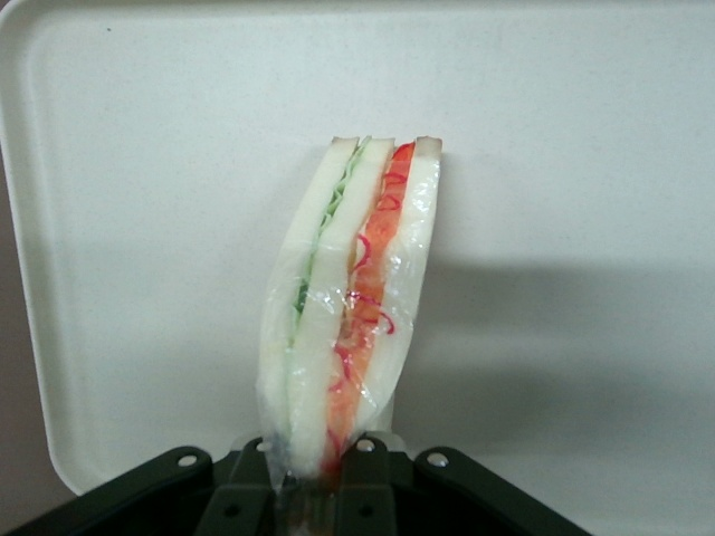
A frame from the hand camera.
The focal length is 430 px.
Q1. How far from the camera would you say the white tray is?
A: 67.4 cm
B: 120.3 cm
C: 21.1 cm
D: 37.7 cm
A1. C

